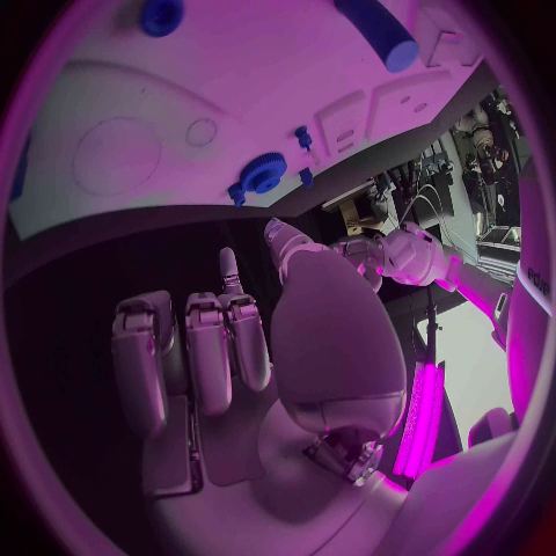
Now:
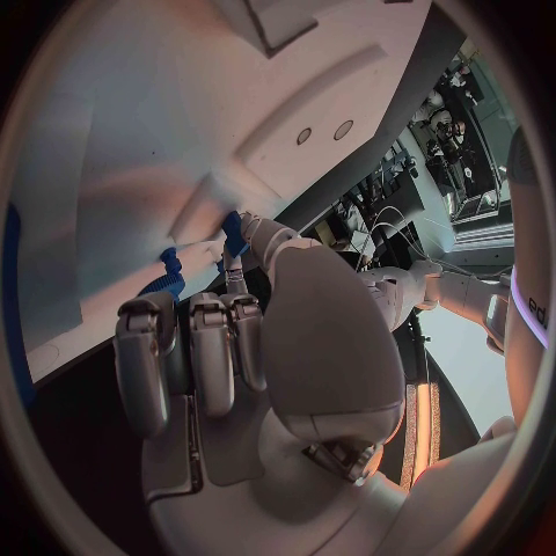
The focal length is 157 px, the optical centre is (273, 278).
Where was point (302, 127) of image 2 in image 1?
[407, 95]
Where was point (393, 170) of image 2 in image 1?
[430, 168]
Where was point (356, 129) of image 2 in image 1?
[425, 110]
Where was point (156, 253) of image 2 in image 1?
[302, 121]
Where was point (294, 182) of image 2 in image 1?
[381, 128]
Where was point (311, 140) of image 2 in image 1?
[405, 104]
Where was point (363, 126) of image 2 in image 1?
[428, 111]
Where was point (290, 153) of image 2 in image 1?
[394, 105]
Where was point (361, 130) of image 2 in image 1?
[427, 113]
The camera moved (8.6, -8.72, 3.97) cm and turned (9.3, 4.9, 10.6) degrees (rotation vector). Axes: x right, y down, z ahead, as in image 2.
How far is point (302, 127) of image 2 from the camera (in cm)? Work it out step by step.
Match in image 1: (407, 95)
Lens distortion: too large to triangulate
Depth ≈ 8.1 cm
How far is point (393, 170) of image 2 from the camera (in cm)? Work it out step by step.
Match in image 1: (430, 168)
Lens distortion: too large to triangulate
Depth ≈ 102.4 cm
